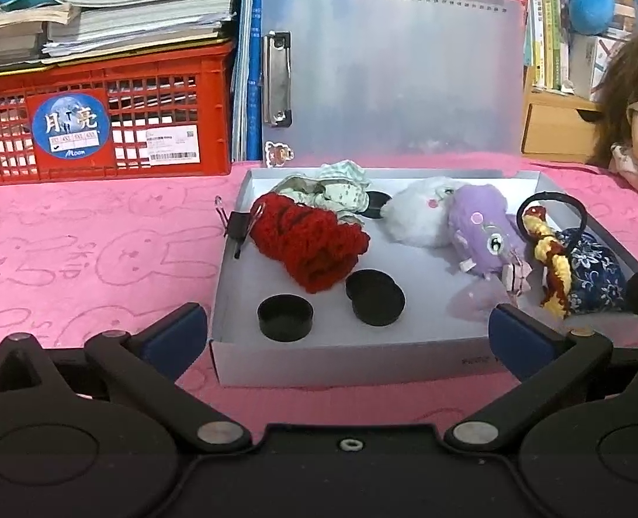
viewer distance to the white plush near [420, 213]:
33 centimetres.
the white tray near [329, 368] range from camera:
22 centimetres.
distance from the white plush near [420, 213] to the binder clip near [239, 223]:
14 centimetres.
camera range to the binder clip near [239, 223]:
31 centimetres.
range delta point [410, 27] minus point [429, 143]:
-6 centimetres.
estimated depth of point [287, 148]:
44 centimetres.
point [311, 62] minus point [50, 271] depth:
12 centimetres.
